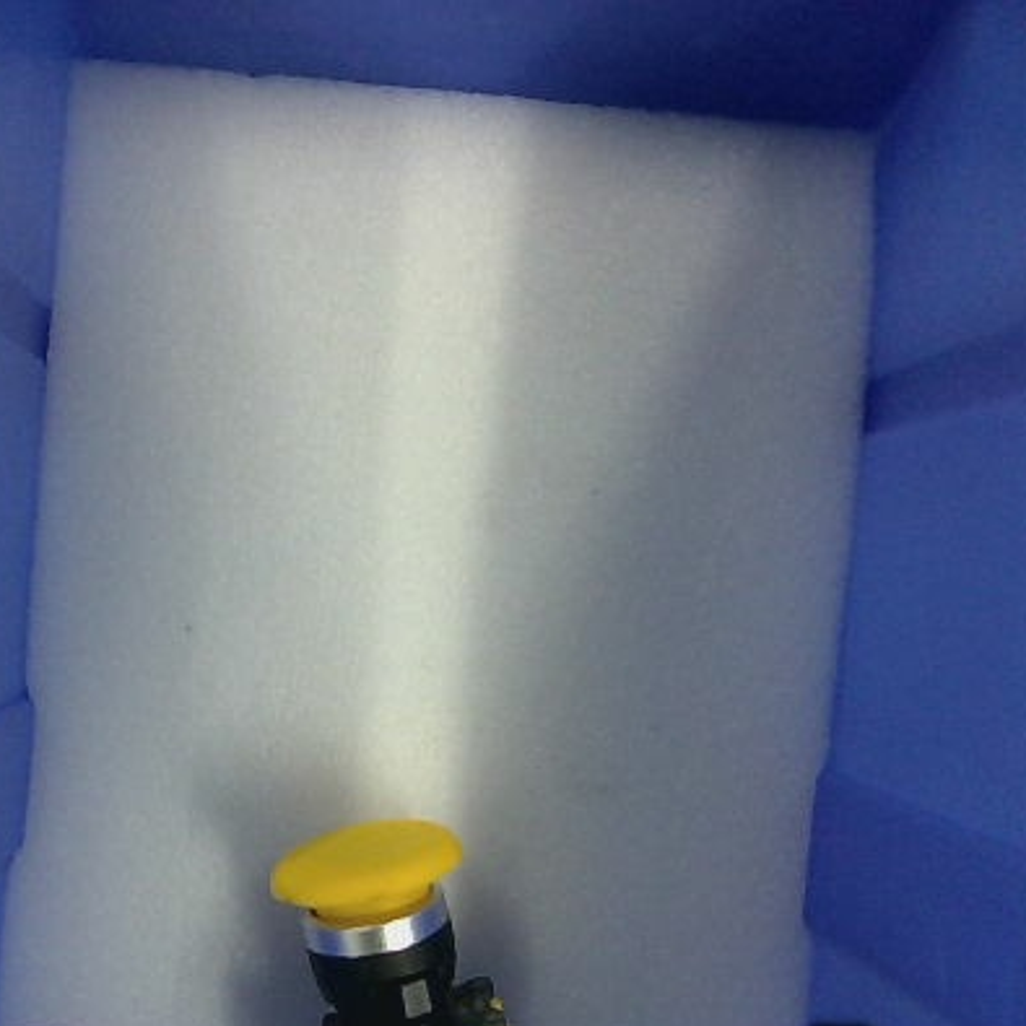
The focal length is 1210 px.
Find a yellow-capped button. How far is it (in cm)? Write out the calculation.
Location: (364, 876)
Edges: (271, 888), (461, 860)
Size in the image = sqrt((461 - 271)**2 + (888 - 860)**2) = 192 px
Actual size ~ 3.8 cm
Depth = focal length * actual size / size in the image = 1210 * 3.8 / 192 = 23.9 cm
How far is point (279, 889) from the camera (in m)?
0.239
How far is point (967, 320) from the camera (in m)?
0.221
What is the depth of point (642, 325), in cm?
26.0
